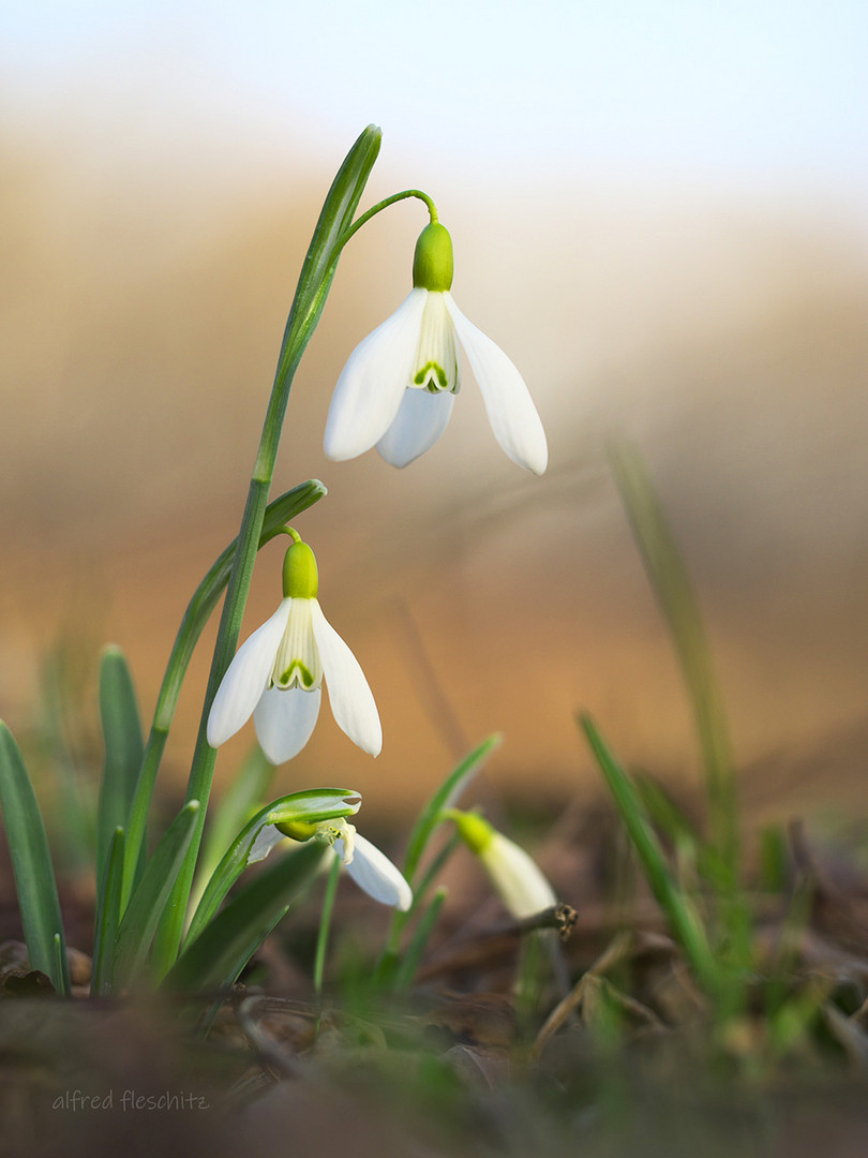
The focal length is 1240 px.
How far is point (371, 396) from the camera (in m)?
0.170
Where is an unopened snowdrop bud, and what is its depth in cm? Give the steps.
Location: (506, 866)
Edges: (457, 808), (541, 910)
Span in pixels = sqrt((541 - 457)^2 + (910 - 808)^2) = 132 px
Actual span ≈ 2.4 cm
Depth = focal length * actual span / span in pixels = 1240 * 2.4 / 132 = 22.5 cm
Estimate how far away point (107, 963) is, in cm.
17.9
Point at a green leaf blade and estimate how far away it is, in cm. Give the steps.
Location: (117, 752)
Edges: (101, 879), (121, 652)
Span in pixels = sqrt((121 - 101)^2 + (879 - 652)^2) = 228 px
Actual span ≈ 3.8 cm
Depth = focal length * actual span / span in pixels = 1240 * 3.8 / 228 = 20.7 cm
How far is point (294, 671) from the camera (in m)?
0.176
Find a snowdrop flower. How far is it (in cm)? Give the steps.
Location: (428, 376)
Edges: (422, 231), (432, 444)
Span in pixels = sqrt((432 - 422)^2 + (444 - 231)^2) = 213 px
Actual span ≈ 3.0 cm
Depth = focal length * actual span / span in pixels = 1240 * 3.0 / 213 = 17.5 cm
